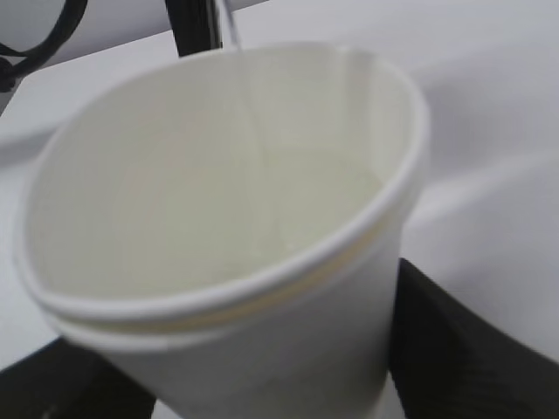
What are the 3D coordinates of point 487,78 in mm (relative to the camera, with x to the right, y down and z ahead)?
(160, -90, 336)

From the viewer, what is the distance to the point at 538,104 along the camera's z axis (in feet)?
0.953

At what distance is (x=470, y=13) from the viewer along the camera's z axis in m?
0.462

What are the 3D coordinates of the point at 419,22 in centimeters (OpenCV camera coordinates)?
(15.3, -18.9, 47.7)

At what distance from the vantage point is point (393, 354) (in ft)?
0.347

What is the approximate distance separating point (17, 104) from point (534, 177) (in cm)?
59.5

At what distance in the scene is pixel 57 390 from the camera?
0.212 ft

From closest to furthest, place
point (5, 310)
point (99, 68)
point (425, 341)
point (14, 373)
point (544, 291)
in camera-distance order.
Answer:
point (14, 373) < point (425, 341) < point (544, 291) < point (5, 310) < point (99, 68)

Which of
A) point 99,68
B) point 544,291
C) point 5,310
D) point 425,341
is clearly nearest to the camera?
point 425,341

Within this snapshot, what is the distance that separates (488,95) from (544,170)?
9.8 centimetres

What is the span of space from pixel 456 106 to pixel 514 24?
6.71 inches

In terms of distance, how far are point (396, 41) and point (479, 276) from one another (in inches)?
12.69

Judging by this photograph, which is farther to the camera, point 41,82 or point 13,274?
point 41,82

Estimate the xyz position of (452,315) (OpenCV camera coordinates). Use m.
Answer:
(0.033, 0.023, 0.082)

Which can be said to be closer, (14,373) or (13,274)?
(14,373)

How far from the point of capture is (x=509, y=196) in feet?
0.736

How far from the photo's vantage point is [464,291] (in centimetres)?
18.3

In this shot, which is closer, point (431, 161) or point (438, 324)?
point (438, 324)

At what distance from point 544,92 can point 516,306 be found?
19.3 centimetres

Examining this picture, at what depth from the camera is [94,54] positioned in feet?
2.240

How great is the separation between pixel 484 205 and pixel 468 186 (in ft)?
0.059

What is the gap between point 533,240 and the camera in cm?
19.8

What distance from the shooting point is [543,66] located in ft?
1.086
